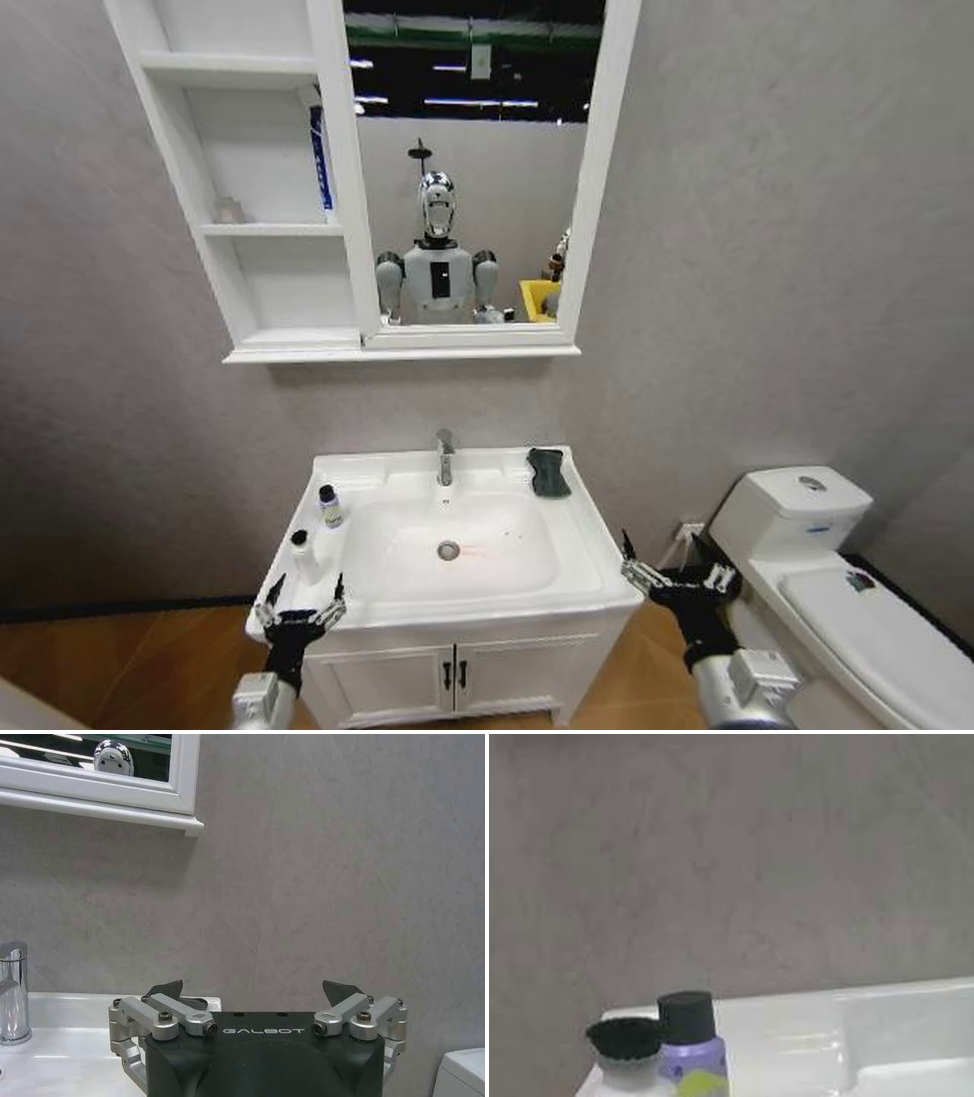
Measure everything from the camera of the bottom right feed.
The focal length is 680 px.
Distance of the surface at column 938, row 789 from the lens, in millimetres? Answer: 594 mm
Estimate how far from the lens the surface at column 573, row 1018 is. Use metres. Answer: 0.625 m
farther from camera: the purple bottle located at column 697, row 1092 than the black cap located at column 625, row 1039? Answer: yes
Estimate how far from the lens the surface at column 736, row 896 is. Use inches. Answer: 23.9 in
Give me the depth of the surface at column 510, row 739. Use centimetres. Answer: 59.6 cm
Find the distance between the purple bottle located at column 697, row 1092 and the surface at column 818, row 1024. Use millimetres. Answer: 212 mm
